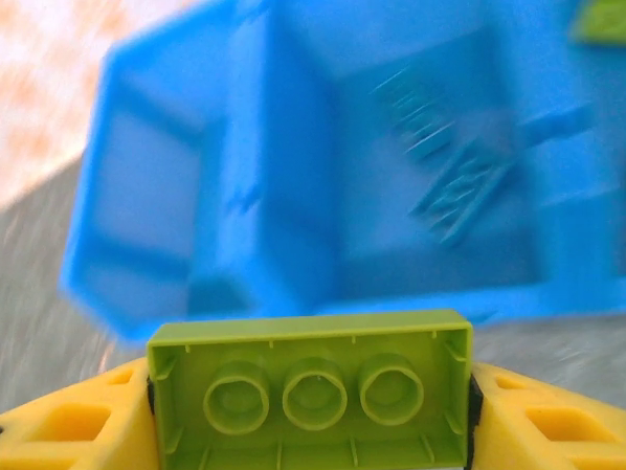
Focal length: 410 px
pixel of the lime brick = column 310, row 384
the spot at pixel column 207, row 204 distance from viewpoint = 389 mm
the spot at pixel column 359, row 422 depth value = 83 mm
